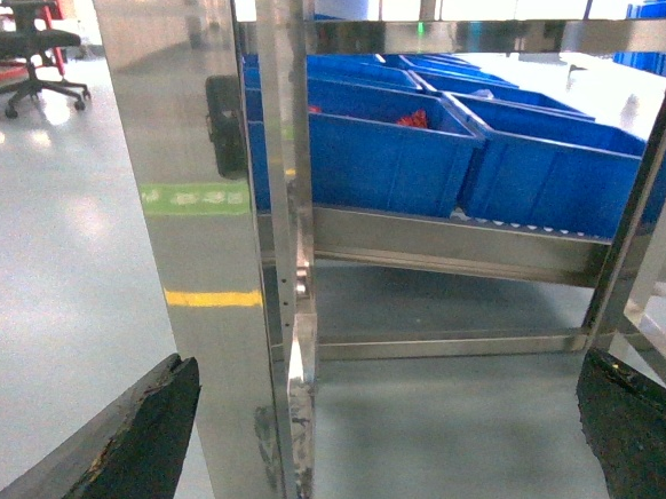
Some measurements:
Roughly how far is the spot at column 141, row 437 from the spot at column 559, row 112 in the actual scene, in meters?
1.318 m.

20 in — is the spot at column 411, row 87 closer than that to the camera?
No.

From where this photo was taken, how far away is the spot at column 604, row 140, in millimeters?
1159 mm.

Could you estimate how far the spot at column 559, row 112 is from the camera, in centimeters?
117.4 cm.

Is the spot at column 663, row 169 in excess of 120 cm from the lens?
No.

